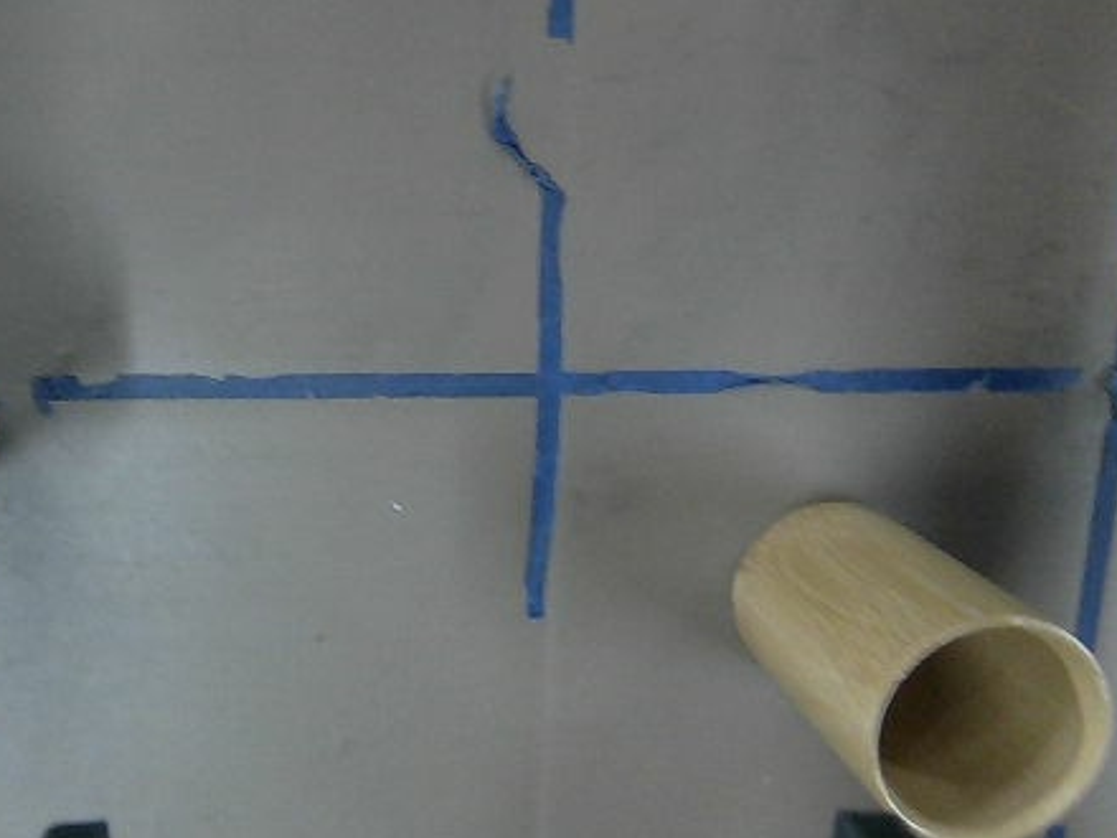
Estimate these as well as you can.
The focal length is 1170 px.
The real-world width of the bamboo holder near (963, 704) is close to 7.7 cm.
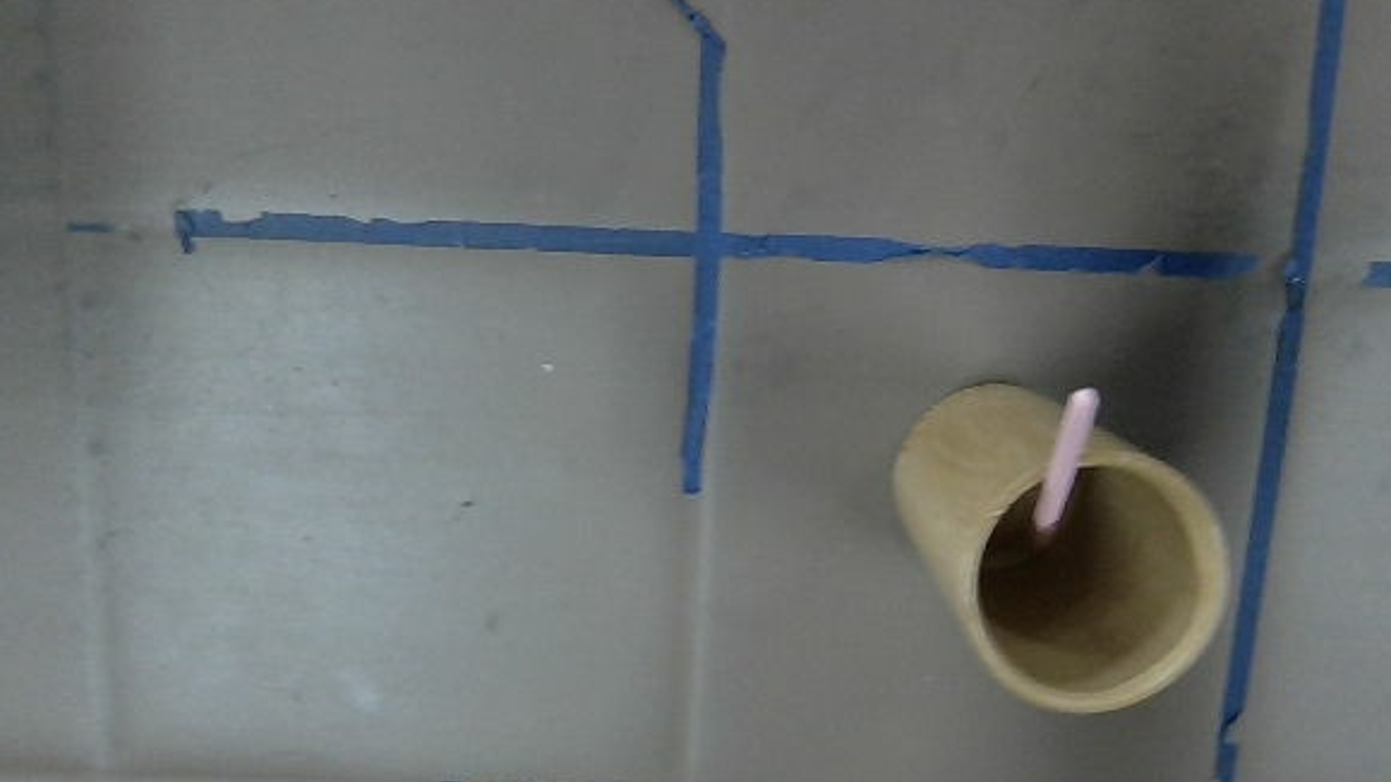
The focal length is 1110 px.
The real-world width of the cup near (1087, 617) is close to 7.8 cm.
